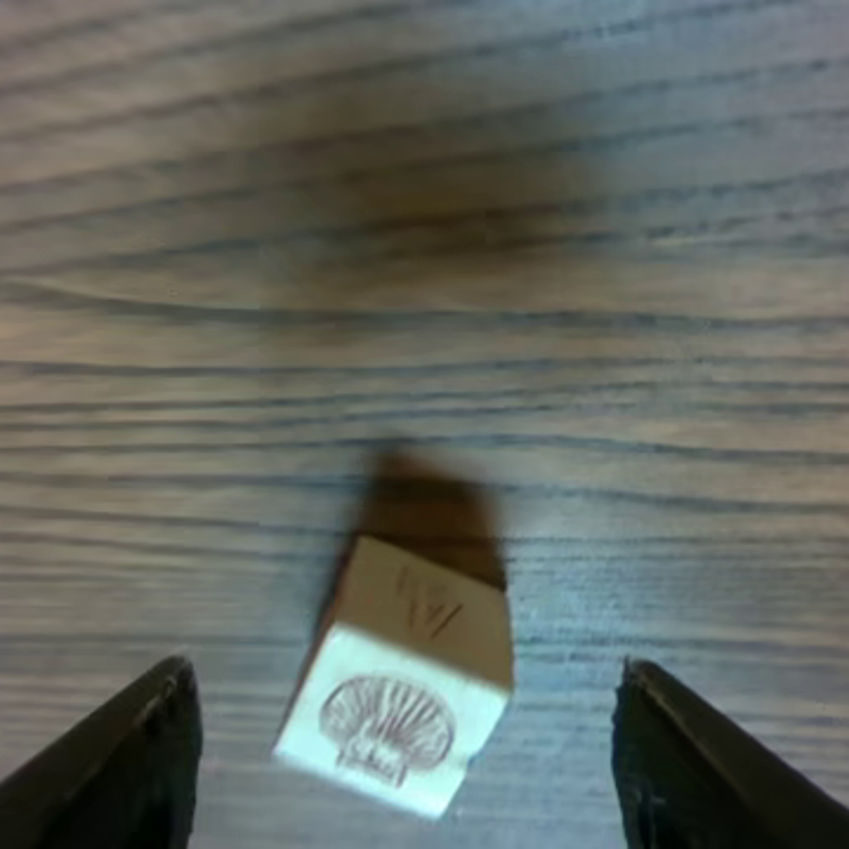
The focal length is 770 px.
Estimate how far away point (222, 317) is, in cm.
13.3
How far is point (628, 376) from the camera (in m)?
0.129
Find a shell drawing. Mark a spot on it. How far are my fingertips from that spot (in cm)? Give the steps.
Where the fingertips would meet: at (401, 701), depth ~ 9.5 cm
Shell drawing: at (387, 718), depth ~ 11.9 cm
Forward = object depth - fingertip depth = 11.9 - 9.5 = 2.4 cm
Right of the fingertips ~ -0.2 cm
Down from the fingertips ~ 1.2 cm
Total distance = sqrt(forward**2 + right**2 + down**2) = sqrt(2.4**2 + (-0.2)**2 + 1.2**2) = 2.7 cm
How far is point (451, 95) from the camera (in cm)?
11.8
